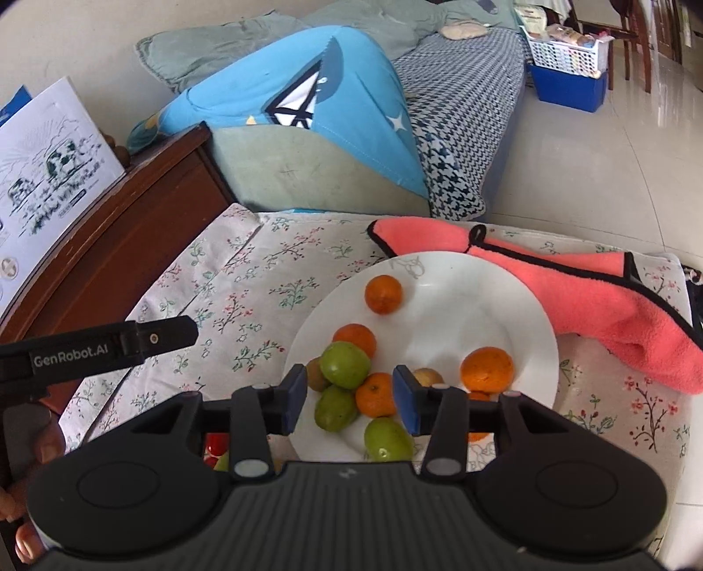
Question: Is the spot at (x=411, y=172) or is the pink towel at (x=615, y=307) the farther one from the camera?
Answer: the spot at (x=411, y=172)

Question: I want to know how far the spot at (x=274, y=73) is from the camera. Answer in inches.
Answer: 11.7 in

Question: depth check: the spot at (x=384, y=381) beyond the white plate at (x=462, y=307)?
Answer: no

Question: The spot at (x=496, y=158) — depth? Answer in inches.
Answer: 27.8 in

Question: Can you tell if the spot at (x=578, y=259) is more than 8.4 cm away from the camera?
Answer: yes

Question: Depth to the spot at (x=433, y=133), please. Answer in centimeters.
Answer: 37.7 cm

